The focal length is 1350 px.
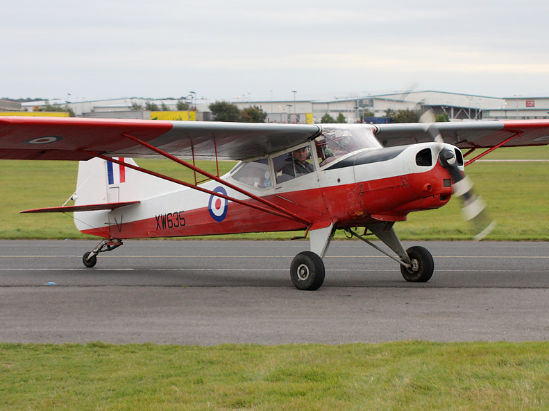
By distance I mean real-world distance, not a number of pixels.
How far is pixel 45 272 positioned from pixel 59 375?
14822 millimetres

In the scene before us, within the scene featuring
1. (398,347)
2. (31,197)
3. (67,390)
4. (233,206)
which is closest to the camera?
(67,390)

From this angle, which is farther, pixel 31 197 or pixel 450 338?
pixel 31 197

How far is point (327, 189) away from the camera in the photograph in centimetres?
2256

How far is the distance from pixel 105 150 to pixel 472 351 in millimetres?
10256

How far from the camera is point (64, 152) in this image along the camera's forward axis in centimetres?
2234

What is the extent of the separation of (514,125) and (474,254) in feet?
11.8

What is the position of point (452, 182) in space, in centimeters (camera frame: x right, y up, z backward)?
(264, 34, -2006)

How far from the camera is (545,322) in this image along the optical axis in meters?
16.7

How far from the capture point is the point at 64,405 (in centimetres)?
1045

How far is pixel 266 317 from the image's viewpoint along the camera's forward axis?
18.1 meters

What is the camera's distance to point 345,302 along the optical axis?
20.0 m

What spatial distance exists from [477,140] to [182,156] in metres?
7.01

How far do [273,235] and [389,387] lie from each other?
93.7 feet

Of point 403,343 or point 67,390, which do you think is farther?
point 403,343

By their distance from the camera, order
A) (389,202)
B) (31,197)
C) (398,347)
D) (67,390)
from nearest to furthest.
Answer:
(67,390) → (398,347) → (389,202) → (31,197)

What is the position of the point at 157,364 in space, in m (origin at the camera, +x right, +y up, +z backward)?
(-1.13, -1.54, -13.05)

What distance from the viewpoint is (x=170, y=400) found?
10.6 meters

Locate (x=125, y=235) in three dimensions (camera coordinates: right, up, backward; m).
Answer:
(-3.22, -0.65, -29.29)

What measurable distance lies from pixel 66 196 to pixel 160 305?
45.9 m

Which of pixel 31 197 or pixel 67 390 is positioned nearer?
pixel 67 390

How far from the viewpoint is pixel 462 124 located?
25934mm

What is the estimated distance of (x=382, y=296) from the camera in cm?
2081
